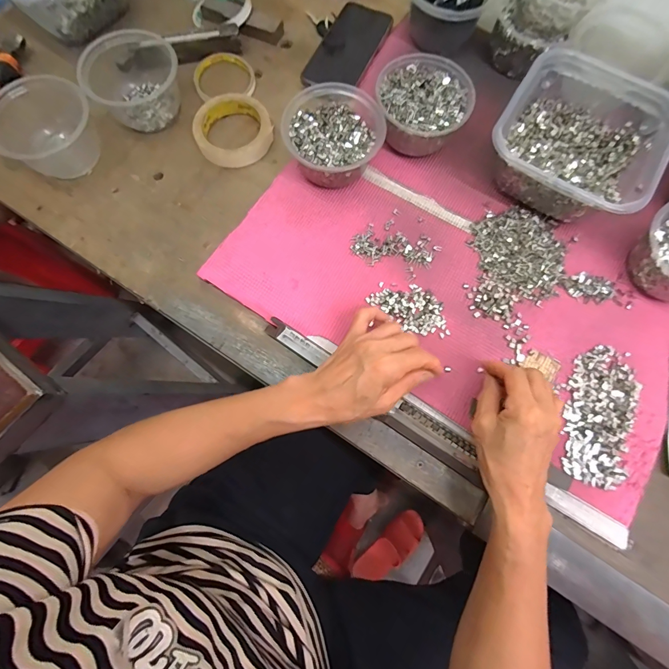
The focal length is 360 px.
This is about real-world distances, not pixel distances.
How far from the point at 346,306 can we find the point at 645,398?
0.339 metres

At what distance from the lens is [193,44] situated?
48.2 centimetres

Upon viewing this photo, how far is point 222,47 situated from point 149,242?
11.97 inches

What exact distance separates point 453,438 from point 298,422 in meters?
0.162

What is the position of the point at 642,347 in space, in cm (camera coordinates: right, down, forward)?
(34.4, 1.5, 39.9)

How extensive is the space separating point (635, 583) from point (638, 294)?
0.991ft

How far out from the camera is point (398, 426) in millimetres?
375

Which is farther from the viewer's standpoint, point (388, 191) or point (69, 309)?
point (69, 309)

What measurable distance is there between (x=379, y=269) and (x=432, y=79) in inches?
9.57

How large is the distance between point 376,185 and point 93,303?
69.1cm

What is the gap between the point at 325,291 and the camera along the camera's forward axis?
41.5 centimetres

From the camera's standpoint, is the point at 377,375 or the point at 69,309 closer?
the point at 377,375

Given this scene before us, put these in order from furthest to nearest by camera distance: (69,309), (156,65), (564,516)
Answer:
(69,309) > (156,65) > (564,516)

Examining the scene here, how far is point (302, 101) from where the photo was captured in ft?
1.360

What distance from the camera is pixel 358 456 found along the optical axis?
58.7 cm

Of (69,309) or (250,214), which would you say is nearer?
(250,214)

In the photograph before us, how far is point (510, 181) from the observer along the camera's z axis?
41.7cm

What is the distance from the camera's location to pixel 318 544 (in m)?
0.561

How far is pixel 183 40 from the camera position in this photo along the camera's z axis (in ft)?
1.570

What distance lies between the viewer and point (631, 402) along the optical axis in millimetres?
379

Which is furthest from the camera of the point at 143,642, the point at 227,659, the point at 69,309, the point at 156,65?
the point at 69,309

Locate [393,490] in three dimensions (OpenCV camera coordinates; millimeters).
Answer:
(163, 432, 992)

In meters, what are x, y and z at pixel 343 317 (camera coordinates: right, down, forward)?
(0.010, -0.019, 0.407)
